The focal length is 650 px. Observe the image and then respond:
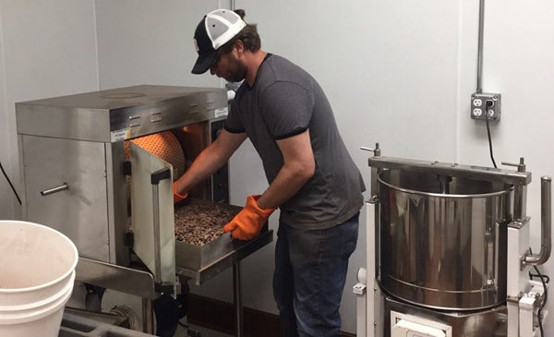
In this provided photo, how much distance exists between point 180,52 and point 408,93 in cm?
111

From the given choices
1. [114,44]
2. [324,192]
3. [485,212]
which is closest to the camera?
[485,212]

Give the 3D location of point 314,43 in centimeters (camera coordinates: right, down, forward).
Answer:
(15, -50, 259)

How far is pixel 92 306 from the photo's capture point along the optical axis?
2570 millimetres

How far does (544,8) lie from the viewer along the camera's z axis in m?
2.13

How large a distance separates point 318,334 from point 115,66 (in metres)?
1.71

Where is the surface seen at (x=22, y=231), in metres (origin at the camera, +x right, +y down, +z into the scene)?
(-0.51, 0.13, 1.30)

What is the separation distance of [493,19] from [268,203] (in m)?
1.00

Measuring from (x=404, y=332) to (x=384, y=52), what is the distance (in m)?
1.06

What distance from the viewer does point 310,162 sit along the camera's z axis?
2049 millimetres

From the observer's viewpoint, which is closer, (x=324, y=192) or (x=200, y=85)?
(x=324, y=192)

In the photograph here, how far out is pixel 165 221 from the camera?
1.83m

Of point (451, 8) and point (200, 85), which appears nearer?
point (451, 8)

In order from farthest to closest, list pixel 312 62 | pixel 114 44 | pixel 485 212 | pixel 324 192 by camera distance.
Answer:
pixel 114 44 → pixel 312 62 → pixel 324 192 → pixel 485 212

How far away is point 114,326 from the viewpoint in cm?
143

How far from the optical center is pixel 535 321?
198 centimetres

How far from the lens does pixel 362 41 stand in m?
2.48

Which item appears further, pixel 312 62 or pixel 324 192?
pixel 312 62

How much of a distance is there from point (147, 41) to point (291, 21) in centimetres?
80

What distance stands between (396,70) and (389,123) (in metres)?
0.20

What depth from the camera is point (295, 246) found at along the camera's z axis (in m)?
2.21

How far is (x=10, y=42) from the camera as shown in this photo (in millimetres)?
2773

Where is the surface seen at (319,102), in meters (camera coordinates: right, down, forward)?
(0.14, -0.22, 2.14)
